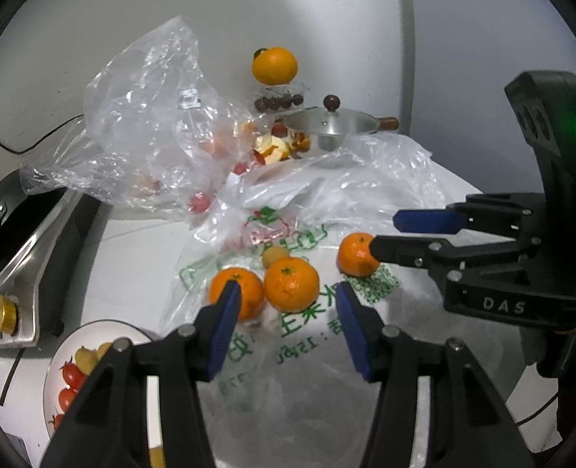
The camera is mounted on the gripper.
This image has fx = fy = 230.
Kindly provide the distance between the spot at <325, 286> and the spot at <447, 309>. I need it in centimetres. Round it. 13 cm
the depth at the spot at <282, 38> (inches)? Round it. 17 in
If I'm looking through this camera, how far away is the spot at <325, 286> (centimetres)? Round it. 20 cm
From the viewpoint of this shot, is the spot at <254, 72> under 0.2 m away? no
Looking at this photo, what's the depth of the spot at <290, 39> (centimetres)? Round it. 44 cm
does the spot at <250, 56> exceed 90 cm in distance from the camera no
